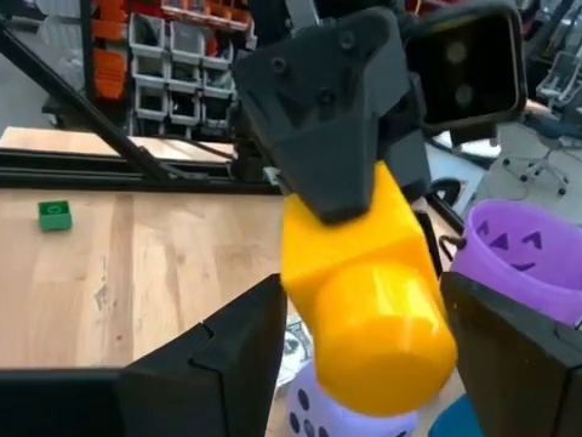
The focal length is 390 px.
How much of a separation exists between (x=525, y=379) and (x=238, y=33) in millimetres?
2250

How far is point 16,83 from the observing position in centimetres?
278.3

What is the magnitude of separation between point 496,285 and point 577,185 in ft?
14.687

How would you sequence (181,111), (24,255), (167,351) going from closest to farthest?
(167,351) < (24,255) < (181,111)

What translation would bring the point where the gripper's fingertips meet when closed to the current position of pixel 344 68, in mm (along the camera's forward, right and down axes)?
(24, -1, -70)

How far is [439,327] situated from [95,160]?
0.614 m

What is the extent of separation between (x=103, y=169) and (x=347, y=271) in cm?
59.0

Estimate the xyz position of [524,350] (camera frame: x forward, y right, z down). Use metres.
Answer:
(0.064, 0.041, 0.023)

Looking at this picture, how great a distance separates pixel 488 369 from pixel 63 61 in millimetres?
2855

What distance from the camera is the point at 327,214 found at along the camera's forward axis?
0.091 metres

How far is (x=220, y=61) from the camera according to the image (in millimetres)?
2044

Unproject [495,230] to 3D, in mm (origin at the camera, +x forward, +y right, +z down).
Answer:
(530, 290, 16)

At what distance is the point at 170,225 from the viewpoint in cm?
54.1

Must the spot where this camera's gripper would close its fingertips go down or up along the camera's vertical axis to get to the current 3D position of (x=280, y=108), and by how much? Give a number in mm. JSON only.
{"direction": "up", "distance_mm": 55}

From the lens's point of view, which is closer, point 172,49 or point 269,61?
point 269,61

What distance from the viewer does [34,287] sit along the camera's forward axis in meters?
0.412

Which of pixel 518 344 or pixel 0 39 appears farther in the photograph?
pixel 0 39

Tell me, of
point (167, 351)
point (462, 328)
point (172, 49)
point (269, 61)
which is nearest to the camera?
point (167, 351)

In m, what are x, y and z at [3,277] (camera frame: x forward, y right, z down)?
(0.415, -0.288, 0.059)

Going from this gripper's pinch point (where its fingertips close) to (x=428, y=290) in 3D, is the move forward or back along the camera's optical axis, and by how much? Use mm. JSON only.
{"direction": "back", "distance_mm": 28}

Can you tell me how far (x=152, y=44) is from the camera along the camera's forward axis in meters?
2.047

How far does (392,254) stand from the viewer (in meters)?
0.081

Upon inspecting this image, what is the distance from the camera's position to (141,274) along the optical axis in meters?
0.455

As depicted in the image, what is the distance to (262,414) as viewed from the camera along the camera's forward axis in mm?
82

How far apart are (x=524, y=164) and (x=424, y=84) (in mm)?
4469

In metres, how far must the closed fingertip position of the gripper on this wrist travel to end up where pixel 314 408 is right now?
0.221

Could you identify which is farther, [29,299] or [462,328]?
[29,299]
